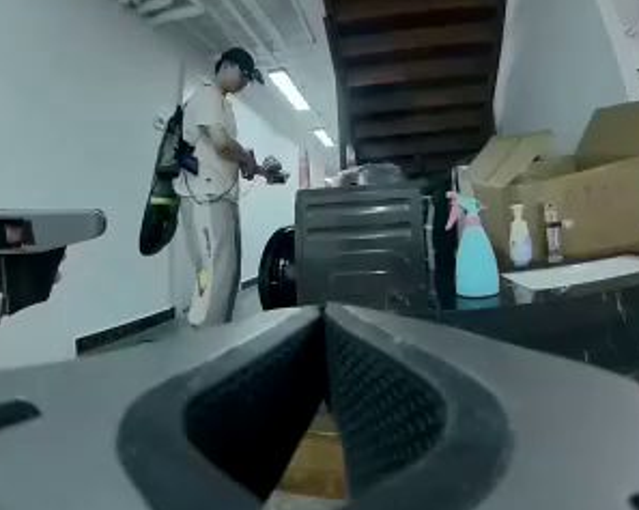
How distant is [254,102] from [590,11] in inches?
131.30

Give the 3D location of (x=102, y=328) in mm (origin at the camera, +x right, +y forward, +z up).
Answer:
(-1283, 1820, -504)

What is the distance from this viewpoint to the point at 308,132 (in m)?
4.202

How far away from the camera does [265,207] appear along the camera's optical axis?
350.4 cm

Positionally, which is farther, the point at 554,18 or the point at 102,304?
the point at 102,304

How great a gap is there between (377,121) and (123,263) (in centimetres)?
222.4

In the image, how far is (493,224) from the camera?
1.126 m

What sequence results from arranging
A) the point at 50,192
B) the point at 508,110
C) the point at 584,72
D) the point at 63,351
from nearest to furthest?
the point at 584,72
the point at 50,192
the point at 63,351
the point at 508,110

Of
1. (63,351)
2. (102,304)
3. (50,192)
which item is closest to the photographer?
(50,192)

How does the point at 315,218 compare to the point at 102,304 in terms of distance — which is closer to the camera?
the point at 315,218

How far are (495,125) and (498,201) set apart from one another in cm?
190.8

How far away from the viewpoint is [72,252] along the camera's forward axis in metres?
1.581

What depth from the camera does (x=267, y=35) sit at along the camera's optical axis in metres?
2.292

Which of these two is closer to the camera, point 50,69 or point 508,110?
point 50,69

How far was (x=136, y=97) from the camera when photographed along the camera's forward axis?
185.1 cm

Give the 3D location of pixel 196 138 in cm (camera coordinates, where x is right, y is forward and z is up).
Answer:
(-59.0, 141.4, 52.5)

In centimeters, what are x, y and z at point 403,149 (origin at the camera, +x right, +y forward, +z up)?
(75.2, 270.9, 90.5)

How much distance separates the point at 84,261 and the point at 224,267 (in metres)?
0.908

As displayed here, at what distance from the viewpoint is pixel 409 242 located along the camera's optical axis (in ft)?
3.946

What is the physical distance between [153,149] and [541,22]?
8.919 feet

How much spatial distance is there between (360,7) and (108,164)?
1.926m

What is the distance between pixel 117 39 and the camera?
157.0cm

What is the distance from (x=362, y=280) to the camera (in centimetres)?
125.5
